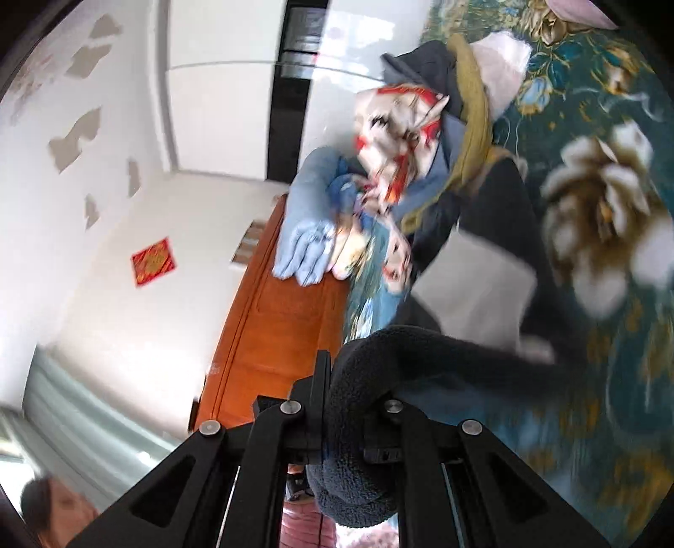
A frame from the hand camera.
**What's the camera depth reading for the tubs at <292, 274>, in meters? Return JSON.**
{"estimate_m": null}

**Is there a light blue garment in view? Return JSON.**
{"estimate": true}

